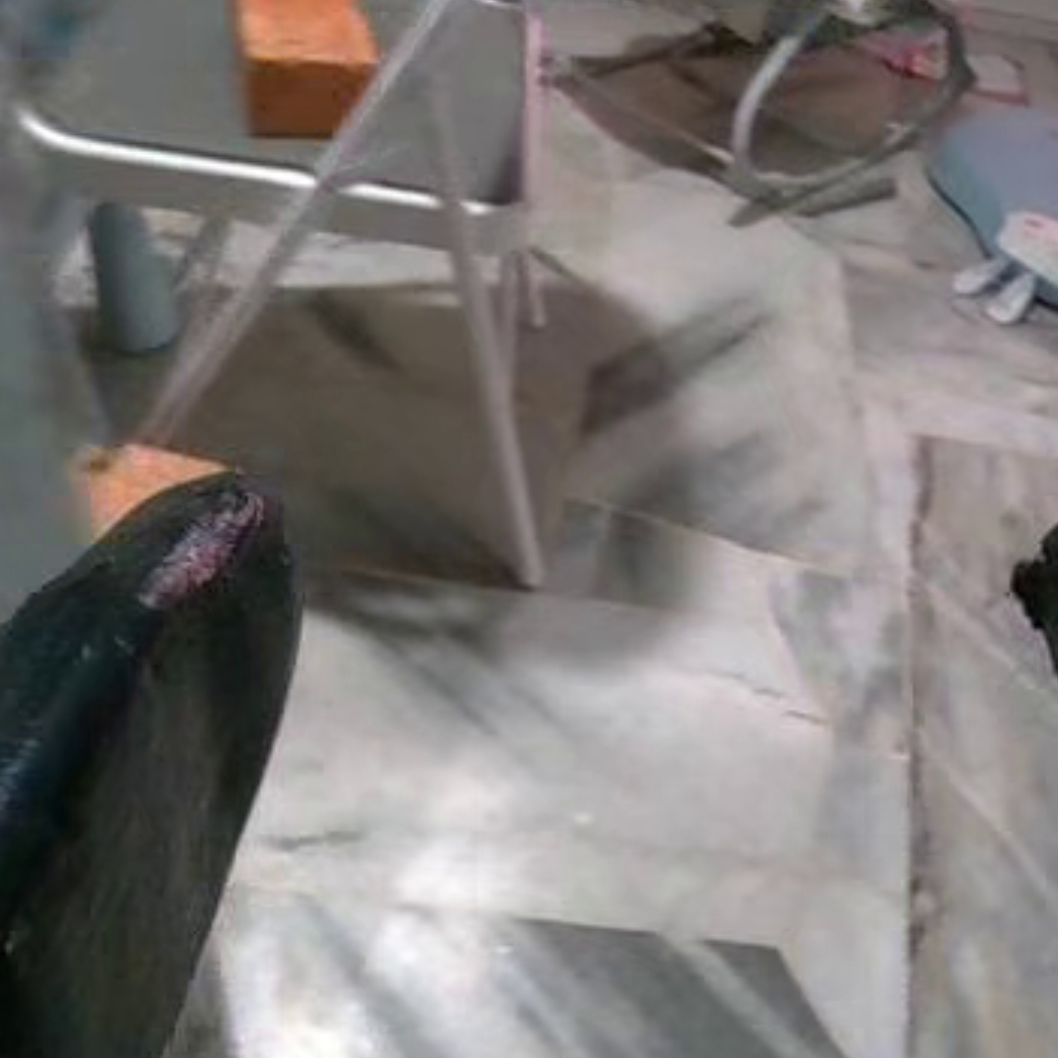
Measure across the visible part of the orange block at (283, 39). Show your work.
Real size ≈ 10.0 cm
Endpoints: (235, 45), (370, 30)
Size in the image = sqrt((370 - 235)^2 + (45 - 30)^2) = 136 px
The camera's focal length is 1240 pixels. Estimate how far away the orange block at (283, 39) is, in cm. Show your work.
Depth = focal length * real size / size in the image = 1240 * 10.0 / 136 = 91.2 cm
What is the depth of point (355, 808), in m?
0.95
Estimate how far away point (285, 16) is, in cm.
90.0
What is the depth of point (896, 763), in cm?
104.8
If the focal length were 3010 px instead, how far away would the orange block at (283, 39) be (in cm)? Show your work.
Depth = focal length * real size / size in the image = 3010 * 10.0 / 136 = 221.3 cm
